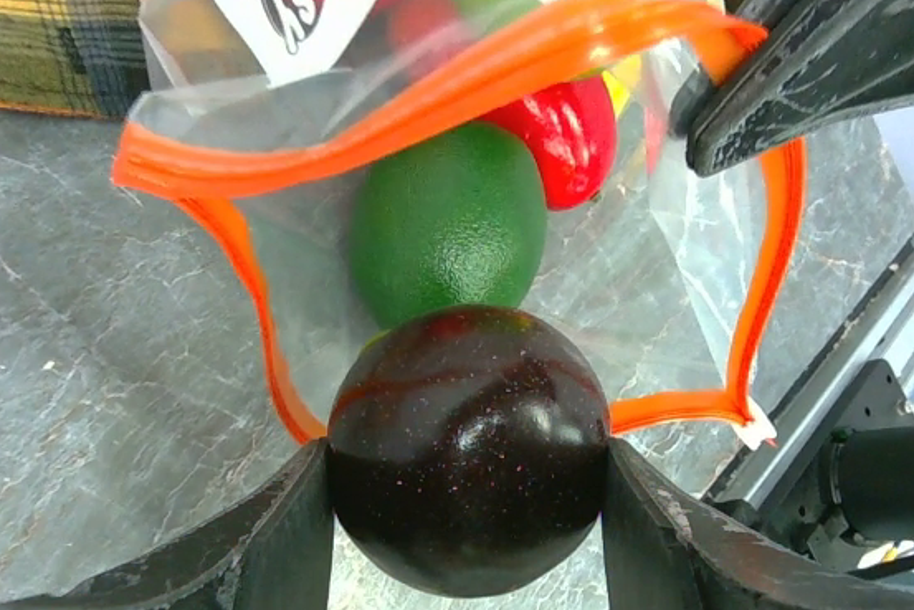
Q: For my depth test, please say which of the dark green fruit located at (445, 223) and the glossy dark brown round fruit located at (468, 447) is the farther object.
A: The dark green fruit is the farther one.
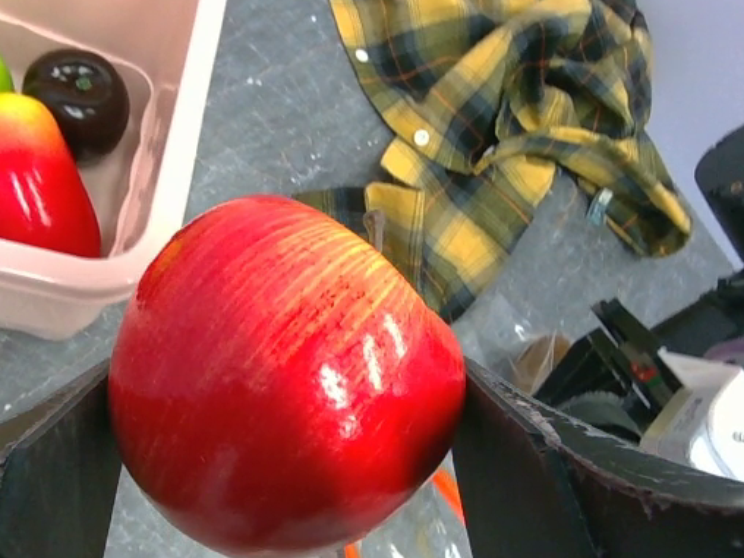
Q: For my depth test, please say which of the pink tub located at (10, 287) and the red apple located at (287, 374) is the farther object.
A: The pink tub is the farther one.
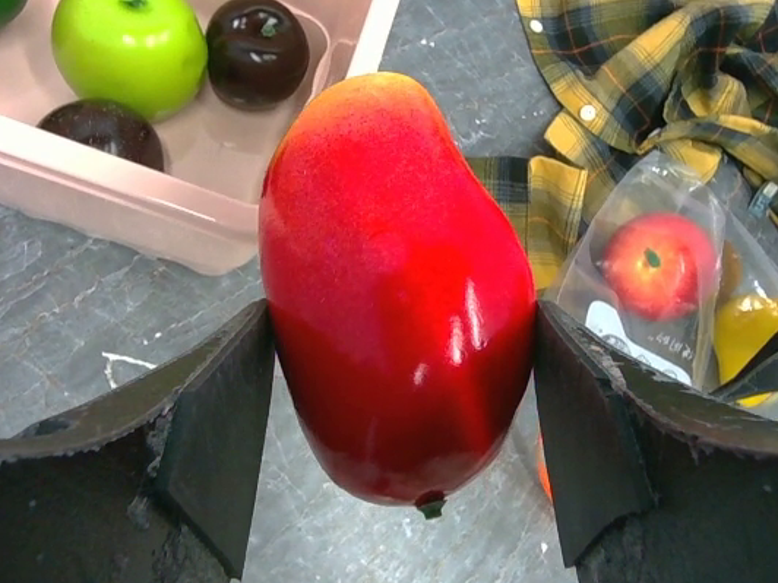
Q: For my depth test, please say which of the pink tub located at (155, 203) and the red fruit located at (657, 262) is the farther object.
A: The red fruit is the farther one.
